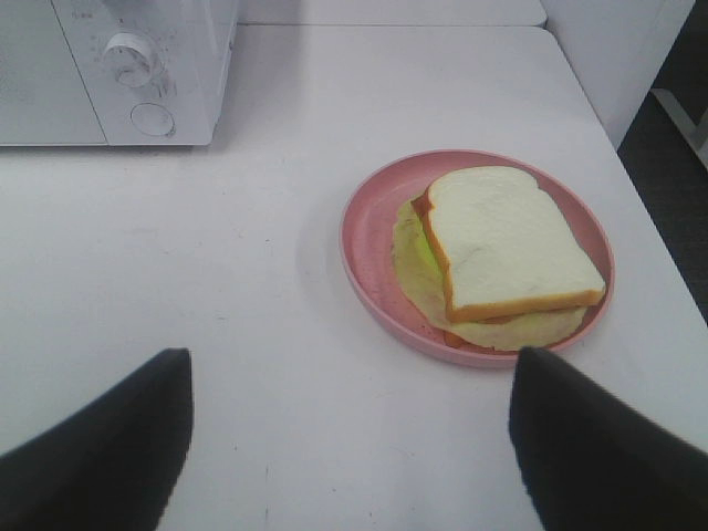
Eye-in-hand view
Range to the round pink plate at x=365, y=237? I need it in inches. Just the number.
18.0
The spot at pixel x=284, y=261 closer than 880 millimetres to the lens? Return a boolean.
True
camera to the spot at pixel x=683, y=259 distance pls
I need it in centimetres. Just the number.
143.6
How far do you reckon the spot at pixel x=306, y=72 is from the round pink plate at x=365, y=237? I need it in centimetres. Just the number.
25.6
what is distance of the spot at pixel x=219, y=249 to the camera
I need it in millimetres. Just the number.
457
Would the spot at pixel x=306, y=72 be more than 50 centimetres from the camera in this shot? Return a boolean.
True
